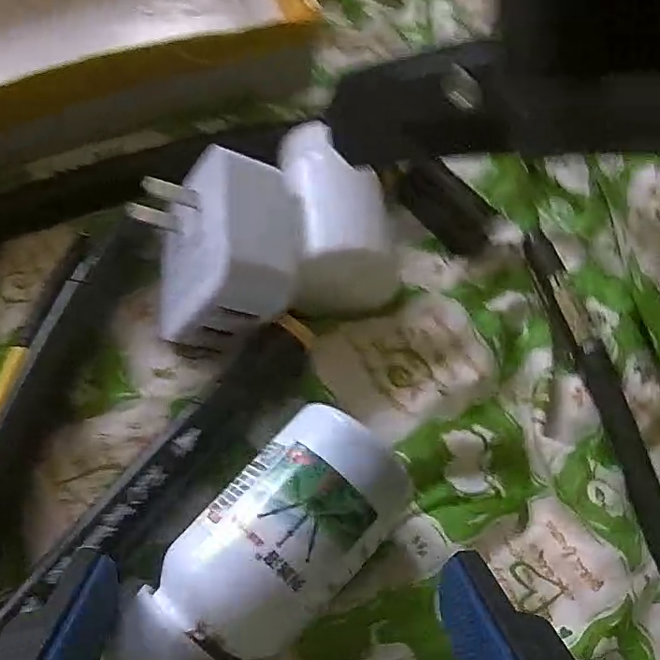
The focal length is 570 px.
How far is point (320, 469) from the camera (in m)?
0.117
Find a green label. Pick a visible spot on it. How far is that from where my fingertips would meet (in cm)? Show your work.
Where the fingertips would meet: pixel (278, 554), depth ≈ 13.1 cm
Green label: pixel (288, 527), depth ≈ 11.3 cm
Ahead = object depth - fingertip depth = 11.3 - 13.1 = -1.8 cm
Right of the fingertips ≈ 0.2 cm
Down from the fingertips ≈ -1.0 cm
Straight-line distance = √(ahead² + right² + down²) = √((-1.8)² + 0.2² + (-1.0)²) = 2.1 cm
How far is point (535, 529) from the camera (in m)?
0.146
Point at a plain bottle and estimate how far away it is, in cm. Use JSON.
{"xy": [344, 217], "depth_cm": 15.6}
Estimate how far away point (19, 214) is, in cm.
17.1
